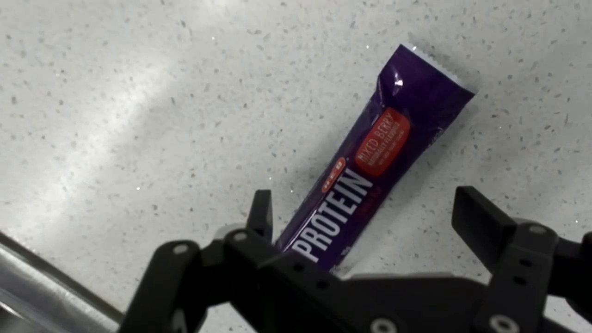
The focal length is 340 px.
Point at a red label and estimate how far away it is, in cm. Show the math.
Pixel: (385, 140)
Endpoints: (364, 171), (402, 115)
Size in pixels = sqrt((402 - 364)**2 + (171 - 115)**2) = 68 px
Actual size ~ 3.5 cm
Depth = focal length * actual size / size in pixels = 340 * 3.5 / 68 = 17.5 cm
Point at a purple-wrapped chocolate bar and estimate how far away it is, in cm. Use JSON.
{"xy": [420, 98], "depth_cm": 17.3}
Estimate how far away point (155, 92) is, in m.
0.184
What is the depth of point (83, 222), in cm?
20.3
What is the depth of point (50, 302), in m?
0.215
